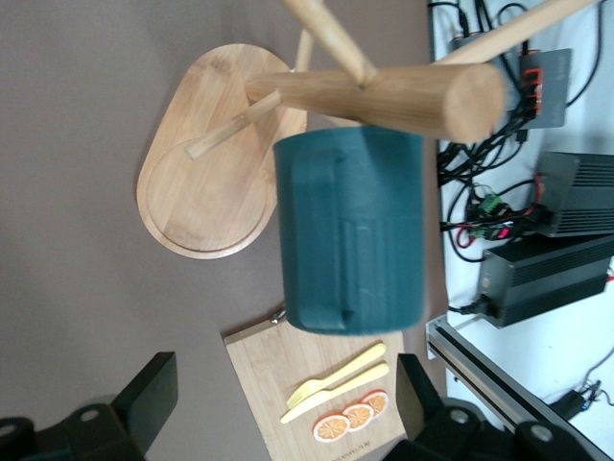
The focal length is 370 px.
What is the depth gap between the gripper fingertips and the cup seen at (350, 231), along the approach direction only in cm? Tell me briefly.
Approx. 0.7 cm.

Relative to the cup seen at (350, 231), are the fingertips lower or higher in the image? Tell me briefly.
The fingertips are lower in the image.

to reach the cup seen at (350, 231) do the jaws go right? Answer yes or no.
yes

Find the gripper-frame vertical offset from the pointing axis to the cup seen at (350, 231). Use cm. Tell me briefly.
Looks like 6.3 cm up.

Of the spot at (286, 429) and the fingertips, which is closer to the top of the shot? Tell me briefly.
The fingertips are nearer the top of the shot than the spot at (286, 429).

